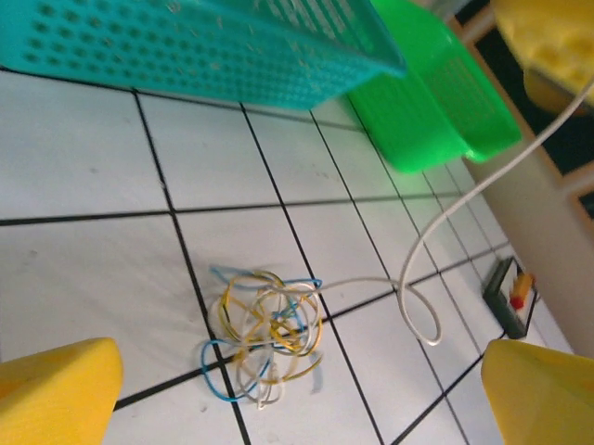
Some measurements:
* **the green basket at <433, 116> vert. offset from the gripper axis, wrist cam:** up 3 mm
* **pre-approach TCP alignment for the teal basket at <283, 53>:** left 11 mm and up 66 mm
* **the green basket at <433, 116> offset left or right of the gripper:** right 144 mm
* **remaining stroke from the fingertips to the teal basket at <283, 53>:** 228 mm
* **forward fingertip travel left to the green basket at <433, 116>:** 331 mm
